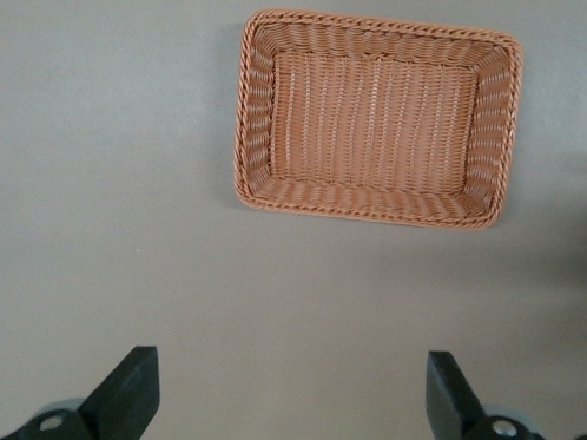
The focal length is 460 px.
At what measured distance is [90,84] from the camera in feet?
2.062

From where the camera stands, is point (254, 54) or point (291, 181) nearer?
point (254, 54)

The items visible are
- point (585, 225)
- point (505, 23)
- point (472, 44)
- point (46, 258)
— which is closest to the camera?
point (472, 44)

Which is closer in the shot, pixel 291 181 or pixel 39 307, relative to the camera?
pixel 291 181

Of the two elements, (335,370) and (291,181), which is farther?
(335,370)

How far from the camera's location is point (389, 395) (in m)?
0.682

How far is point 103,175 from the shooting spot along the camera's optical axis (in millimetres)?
651

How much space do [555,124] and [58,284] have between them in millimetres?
739

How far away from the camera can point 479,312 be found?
0.650 m

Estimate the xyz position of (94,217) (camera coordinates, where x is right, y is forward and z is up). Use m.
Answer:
(-0.280, 0.663, 0.004)

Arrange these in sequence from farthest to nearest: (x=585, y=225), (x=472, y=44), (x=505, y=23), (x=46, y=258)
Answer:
1. (x=46, y=258)
2. (x=585, y=225)
3. (x=505, y=23)
4. (x=472, y=44)

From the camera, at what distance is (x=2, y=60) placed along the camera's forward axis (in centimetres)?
63.1

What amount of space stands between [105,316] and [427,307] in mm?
470

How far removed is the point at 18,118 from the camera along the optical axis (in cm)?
64.4

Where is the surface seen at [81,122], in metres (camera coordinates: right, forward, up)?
(-0.290, 0.639, 0.135)

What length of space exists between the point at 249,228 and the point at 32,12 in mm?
407

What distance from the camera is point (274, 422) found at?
70.3cm

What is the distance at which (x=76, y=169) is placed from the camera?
0.652 m

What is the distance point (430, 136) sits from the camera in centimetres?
61.0

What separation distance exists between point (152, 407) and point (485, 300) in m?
0.592

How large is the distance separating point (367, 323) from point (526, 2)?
0.488 metres

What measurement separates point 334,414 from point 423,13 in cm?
58.6

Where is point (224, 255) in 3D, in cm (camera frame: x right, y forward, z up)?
(-9.7, 66.0, -5.0)
